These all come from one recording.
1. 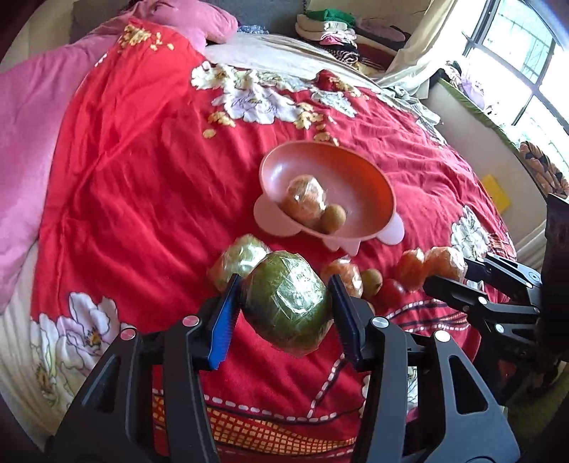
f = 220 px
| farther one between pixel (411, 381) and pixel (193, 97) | Pixel (193, 97) |
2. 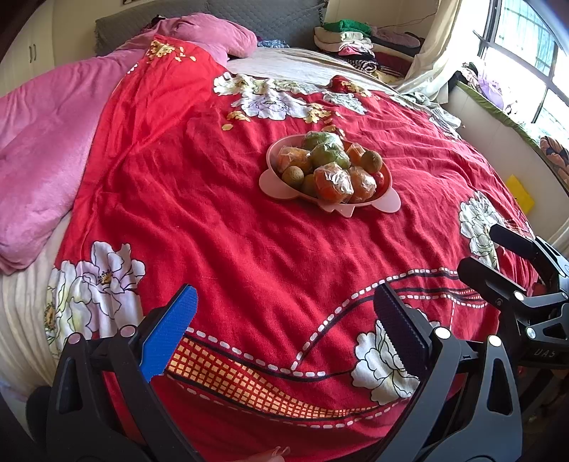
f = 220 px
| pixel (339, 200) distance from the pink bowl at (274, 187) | 6.7 cm |
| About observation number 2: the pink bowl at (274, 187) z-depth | 21.8 cm |
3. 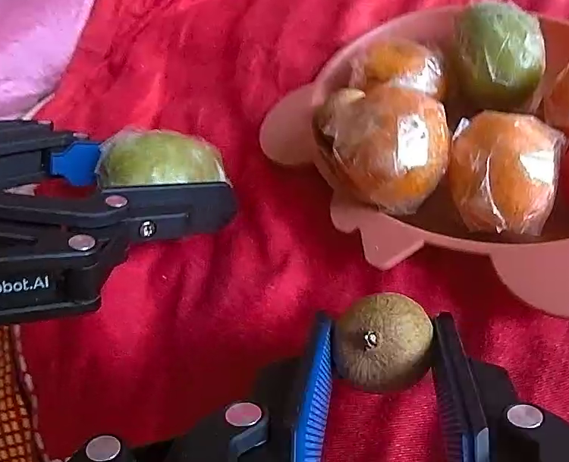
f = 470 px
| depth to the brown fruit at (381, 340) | 10.4 cm |
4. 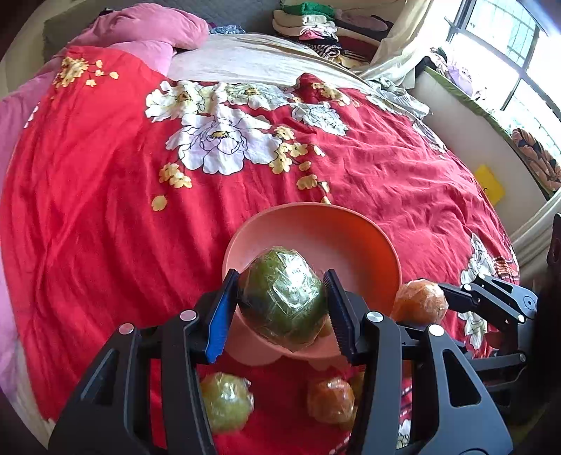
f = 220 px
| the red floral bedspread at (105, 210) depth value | 16.8 cm |
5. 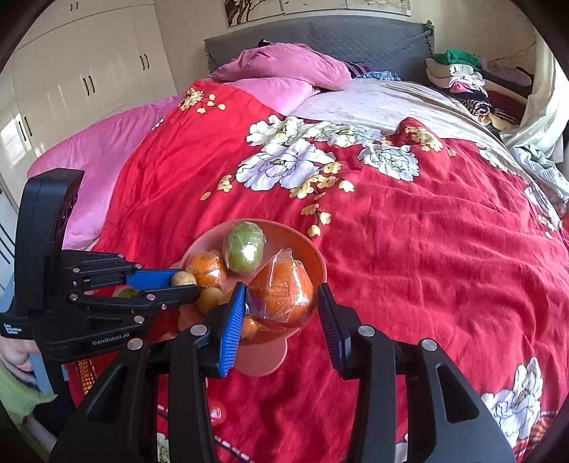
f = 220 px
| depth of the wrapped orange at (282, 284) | 10.5 cm |
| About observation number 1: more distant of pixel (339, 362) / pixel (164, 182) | Pixel (164, 182) |
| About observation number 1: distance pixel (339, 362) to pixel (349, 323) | 9.9 cm |
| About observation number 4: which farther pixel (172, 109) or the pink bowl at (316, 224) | Pixel (172, 109) |
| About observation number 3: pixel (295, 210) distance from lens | 17.6 cm |
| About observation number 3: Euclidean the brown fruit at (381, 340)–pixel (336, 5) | 21.1 cm |
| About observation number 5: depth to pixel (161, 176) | 34.9 cm |
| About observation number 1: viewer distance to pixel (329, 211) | 20.9 cm |
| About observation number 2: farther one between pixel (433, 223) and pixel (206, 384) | Pixel (433, 223) |
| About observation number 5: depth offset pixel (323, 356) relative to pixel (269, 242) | -8.4 cm |
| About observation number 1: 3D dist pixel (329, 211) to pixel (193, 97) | 29.9 cm |
